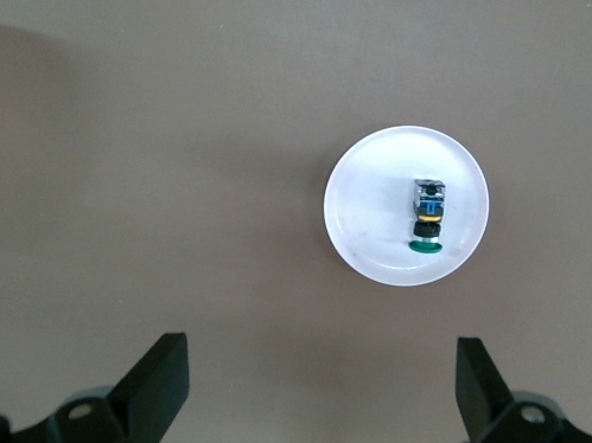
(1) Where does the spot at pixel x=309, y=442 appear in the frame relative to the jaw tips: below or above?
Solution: In the frame, the spot at pixel x=309, y=442 is below the jaw tips.
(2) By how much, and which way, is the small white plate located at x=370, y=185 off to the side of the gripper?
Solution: The arm's lateral step to align the jaws with the small white plate is 30 mm right.
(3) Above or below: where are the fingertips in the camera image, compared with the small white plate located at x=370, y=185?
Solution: In the camera image, the fingertips are below the small white plate located at x=370, y=185.
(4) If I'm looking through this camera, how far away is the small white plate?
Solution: From where the picture was taken, the small white plate is about 525 mm away.
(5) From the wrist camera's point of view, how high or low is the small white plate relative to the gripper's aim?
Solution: Looking through the wrist camera, the vertical separation between the gripper's forward line and the small white plate is 12 mm up.
